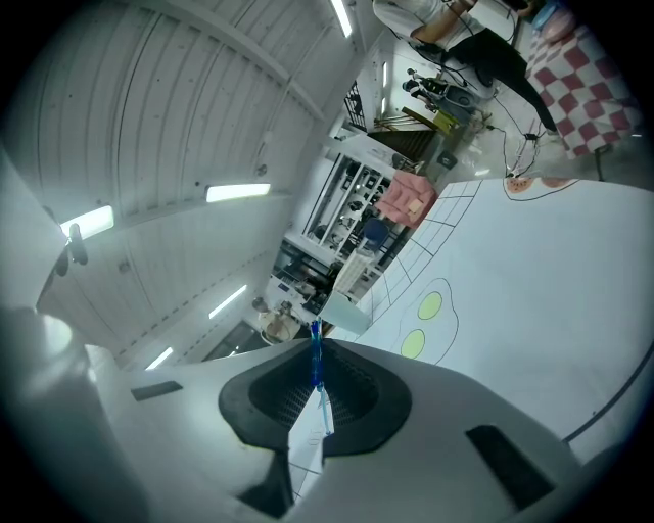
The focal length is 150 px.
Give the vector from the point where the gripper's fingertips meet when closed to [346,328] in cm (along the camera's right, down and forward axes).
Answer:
(6.3, 10.7, 26.2)

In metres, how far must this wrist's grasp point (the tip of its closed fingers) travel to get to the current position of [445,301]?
0.184

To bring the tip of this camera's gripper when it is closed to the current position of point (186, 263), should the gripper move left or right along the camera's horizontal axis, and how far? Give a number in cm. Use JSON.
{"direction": "left", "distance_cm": 220.1}

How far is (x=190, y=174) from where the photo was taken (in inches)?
52.90

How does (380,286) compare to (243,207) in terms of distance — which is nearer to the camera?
(380,286)

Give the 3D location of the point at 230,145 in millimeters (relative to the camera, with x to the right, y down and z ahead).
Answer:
(-1262, -1602, 1585)

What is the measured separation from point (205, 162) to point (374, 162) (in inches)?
112.90

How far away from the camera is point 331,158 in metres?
7.113

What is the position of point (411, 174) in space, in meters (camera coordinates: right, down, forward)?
(1.106, -1.155, 1.658)

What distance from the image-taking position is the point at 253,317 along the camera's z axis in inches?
186.64

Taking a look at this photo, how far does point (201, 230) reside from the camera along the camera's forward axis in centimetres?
200.1

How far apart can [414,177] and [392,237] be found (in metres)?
1.120

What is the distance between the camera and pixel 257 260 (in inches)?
165.86

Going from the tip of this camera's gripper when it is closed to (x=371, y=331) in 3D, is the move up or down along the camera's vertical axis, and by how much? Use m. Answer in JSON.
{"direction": "down", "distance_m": 0.102}

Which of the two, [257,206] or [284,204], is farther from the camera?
[284,204]

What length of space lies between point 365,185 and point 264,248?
313.6 cm

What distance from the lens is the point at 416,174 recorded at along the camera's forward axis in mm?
2507

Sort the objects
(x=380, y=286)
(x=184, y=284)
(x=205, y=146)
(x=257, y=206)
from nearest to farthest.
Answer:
(x=380, y=286)
(x=205, y=146)
(x=184, y=284)
(x=257, y=206)

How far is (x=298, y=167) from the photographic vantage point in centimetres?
339.7

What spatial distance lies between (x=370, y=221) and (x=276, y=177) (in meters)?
2.127

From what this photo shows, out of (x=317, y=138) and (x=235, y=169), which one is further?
(x=317, y=138)

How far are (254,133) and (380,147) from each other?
13.317 ft

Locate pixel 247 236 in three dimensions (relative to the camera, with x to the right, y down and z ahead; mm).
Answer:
(-1730, -636, 3260)

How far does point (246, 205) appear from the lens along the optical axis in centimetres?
266.2

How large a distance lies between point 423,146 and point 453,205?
216.18 inches

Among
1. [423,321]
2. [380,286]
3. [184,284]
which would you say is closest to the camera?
[423,321]

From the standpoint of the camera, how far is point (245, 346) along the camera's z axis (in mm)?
4230
